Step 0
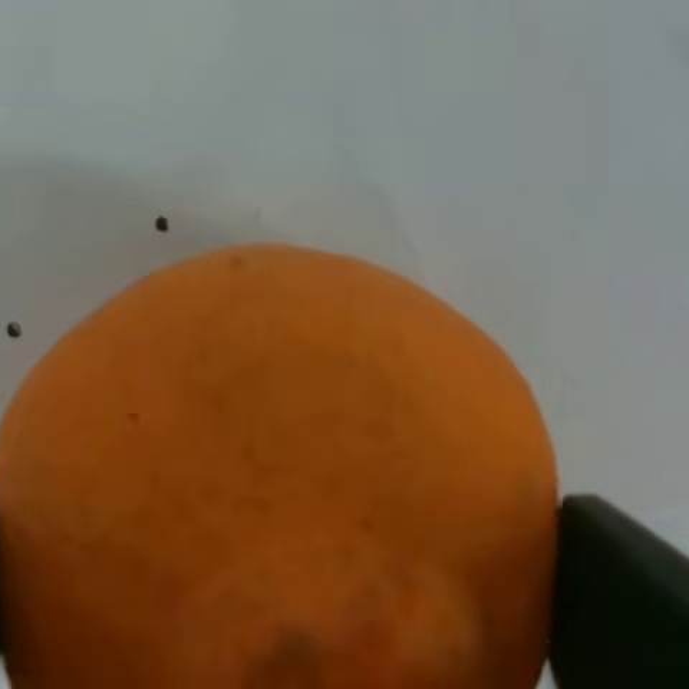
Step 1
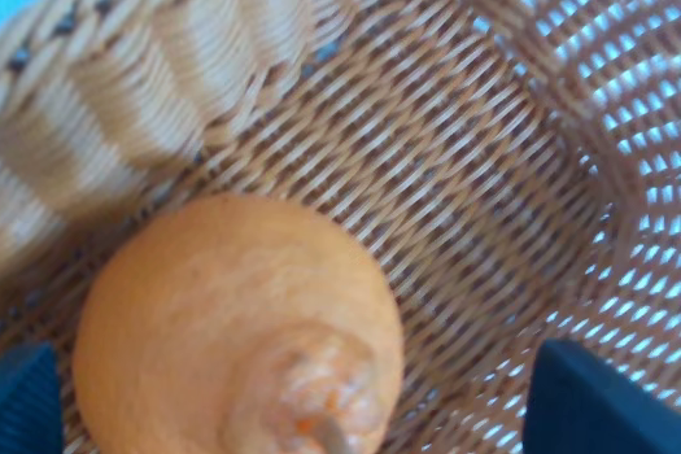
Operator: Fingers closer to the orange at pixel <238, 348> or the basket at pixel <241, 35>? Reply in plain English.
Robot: The orange is nearer.
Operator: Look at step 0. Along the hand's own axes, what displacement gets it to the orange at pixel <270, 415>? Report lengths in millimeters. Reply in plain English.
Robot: Estimate: 1 mm left, 24 mm up and 1 mm back.
